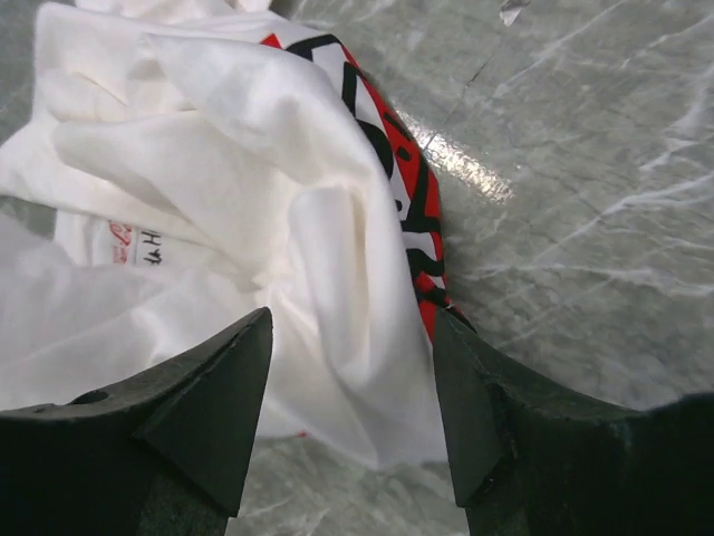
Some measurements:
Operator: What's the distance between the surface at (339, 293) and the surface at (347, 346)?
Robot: 1.8 cm
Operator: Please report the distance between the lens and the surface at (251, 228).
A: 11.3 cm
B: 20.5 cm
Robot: B
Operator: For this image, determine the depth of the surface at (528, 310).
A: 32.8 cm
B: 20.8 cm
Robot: B
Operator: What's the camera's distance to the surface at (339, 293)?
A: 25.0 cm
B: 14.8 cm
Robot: B
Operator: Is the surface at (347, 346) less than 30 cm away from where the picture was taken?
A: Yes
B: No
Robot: A
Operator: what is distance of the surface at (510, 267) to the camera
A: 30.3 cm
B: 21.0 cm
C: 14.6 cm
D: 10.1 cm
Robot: B
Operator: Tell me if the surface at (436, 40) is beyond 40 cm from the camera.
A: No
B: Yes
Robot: A
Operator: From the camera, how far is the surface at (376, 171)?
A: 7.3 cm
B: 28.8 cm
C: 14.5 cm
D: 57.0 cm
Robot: C
